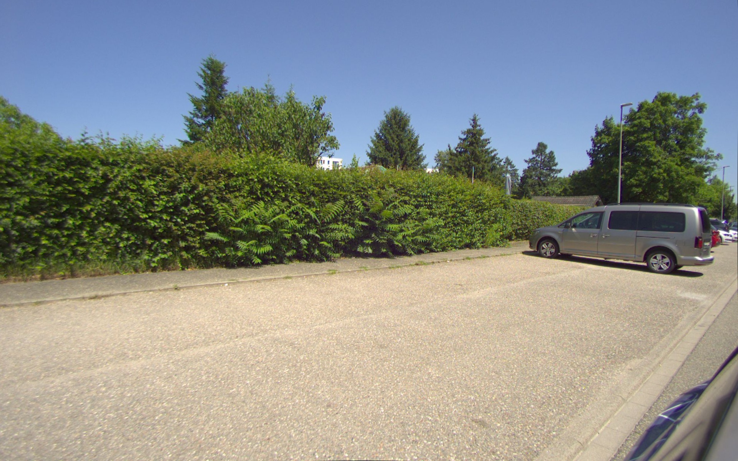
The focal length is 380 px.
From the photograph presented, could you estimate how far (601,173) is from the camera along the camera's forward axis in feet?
155

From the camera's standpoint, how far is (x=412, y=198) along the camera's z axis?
11.6 meters

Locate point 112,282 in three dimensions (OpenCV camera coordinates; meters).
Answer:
(-4.07, 0.88, 6.18)

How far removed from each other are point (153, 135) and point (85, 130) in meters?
1.59

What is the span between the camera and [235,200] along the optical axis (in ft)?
26.2

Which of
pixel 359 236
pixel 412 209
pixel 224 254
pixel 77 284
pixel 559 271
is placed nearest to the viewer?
pixel 77 284

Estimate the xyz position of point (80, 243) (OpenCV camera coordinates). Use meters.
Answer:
(-4.89, 0.29, 6.57)

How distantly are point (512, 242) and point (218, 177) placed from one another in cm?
1173

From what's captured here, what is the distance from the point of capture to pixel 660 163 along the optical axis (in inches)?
1570

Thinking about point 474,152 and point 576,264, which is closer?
point 576,264

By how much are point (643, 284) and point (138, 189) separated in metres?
10.5

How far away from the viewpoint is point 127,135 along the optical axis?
7.21 m

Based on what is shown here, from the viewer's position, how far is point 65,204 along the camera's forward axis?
6385mm

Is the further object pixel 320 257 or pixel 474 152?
pixel 474 152

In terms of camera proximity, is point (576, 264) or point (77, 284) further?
point (576, 264)

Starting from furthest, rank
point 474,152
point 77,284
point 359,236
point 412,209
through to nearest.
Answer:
point 474,152, point 412,209, point 359,236, point 77,284

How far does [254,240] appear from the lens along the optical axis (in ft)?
25.7

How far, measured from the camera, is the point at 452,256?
35.8ft

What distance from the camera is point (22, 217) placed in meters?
5.93

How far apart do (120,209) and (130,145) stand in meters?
1.26

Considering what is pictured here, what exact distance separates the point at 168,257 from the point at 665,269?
12.3 metres

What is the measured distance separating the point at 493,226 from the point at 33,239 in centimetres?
1328

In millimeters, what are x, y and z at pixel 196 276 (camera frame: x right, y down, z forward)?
(-2988, 864, 6827)
